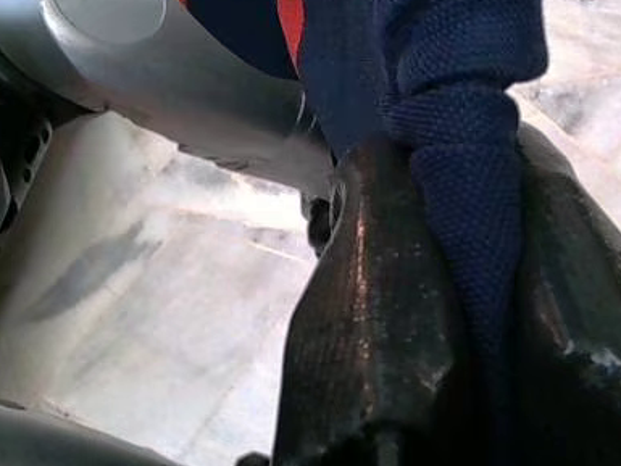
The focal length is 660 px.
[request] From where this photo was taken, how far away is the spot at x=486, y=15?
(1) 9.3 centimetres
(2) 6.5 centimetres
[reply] 2
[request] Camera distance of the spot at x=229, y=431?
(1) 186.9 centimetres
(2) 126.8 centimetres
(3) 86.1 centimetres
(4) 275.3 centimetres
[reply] 3
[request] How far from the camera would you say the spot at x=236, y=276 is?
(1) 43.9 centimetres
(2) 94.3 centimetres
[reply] 2
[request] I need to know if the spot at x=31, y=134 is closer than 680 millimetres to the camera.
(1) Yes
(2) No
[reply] 1
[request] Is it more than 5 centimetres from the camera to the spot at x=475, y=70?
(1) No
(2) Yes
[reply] 2
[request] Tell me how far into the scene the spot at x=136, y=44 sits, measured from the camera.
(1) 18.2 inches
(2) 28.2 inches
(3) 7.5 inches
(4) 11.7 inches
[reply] 4
